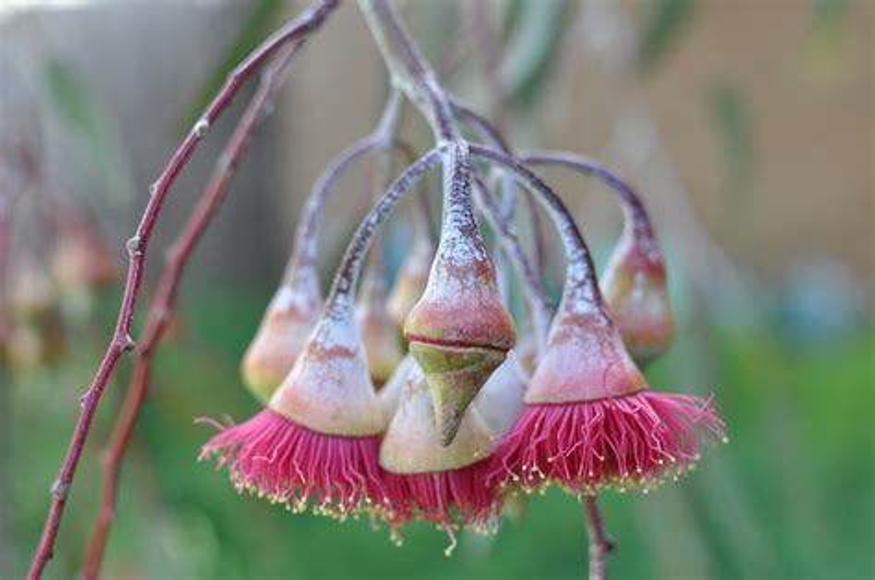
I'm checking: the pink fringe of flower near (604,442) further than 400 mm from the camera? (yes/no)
No.

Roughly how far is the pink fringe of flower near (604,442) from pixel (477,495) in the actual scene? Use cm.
I get 1.8 cm.

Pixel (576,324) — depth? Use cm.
About 23.2 cm from the camera.

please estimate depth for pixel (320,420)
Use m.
Close to 0.238 m.

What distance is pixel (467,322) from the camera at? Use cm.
That's 21.3 cm.

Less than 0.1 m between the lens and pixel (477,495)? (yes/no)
No.

